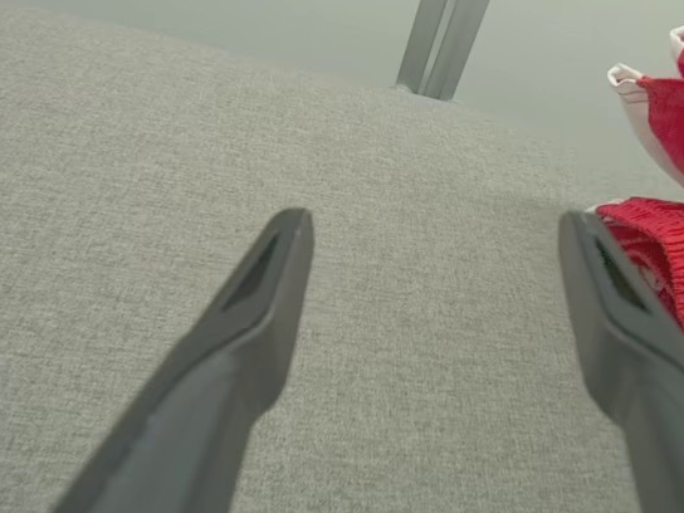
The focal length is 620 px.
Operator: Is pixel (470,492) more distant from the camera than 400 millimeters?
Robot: No
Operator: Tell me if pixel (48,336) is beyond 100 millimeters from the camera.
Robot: Yes
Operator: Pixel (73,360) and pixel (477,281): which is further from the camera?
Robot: Pixel (477,281)
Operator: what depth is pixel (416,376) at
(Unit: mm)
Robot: 240 millimeters
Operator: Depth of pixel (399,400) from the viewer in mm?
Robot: 231 millimeters
